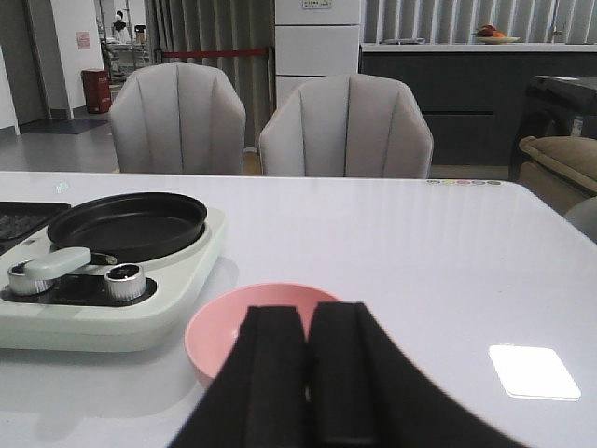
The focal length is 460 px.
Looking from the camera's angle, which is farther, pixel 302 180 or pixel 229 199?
pixel 302 180

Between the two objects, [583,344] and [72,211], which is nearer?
[583,344]

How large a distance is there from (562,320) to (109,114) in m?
1.58

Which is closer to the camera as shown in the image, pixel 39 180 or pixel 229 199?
pixel 229 199

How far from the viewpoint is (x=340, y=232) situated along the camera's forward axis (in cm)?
66.4

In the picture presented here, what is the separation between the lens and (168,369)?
0.39 meters

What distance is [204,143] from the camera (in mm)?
1799

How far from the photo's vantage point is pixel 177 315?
0.39 m

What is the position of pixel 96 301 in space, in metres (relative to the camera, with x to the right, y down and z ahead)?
(-0.165, 0.072, 0.382)

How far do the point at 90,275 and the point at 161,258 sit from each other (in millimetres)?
65

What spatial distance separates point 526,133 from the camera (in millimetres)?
2042

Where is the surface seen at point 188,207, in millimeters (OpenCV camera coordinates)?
(-130, -7, 557)

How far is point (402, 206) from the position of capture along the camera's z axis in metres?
0.77

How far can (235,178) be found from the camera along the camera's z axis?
91.6cm

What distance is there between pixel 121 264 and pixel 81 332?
83 mm

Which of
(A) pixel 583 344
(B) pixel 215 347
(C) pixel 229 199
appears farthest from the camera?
(C) pixel 229 199

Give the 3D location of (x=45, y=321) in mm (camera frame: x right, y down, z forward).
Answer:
(-199, 86, 367)

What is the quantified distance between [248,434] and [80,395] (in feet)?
1.17

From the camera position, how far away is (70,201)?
795 mm

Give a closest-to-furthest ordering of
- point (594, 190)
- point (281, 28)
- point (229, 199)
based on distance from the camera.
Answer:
point (229, 199) → point (594, 190) → point (281, 28)

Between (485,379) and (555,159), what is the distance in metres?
1.29

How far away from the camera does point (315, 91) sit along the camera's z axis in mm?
1349

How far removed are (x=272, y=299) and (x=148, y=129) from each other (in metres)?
1.51
